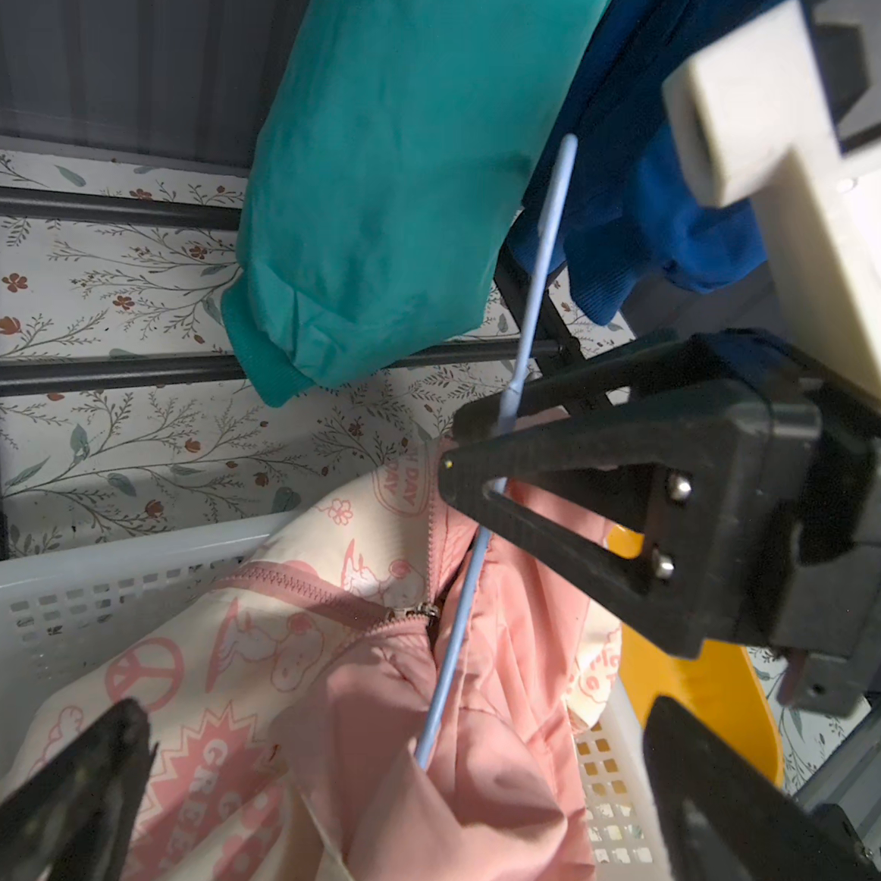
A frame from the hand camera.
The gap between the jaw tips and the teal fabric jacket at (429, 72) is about 0.163 meters.
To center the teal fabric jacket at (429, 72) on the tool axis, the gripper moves 0.011 meters right and 0.110 meters up.
